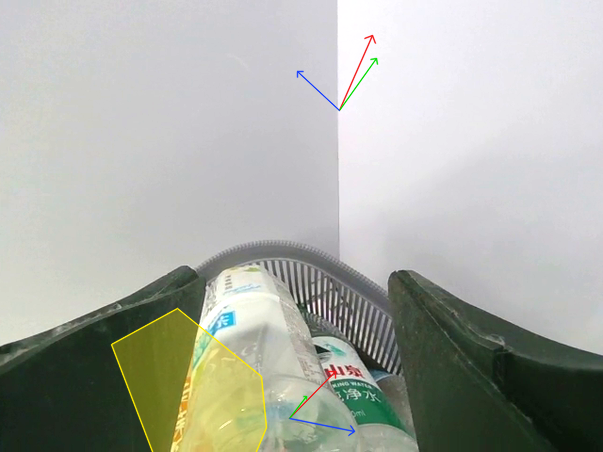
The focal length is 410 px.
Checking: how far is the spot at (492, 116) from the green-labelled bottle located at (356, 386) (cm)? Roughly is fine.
About 21 cm
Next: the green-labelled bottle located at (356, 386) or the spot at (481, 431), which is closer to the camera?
The spot at (481, 431)
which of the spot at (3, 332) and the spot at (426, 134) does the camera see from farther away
The spot at (3, 332)
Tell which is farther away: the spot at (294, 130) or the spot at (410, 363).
The spot at (294, 130)
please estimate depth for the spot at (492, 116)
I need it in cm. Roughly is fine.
About 28 cm
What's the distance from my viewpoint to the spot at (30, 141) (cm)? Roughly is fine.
About 28 cm
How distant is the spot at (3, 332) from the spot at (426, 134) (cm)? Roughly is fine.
About 44 cm
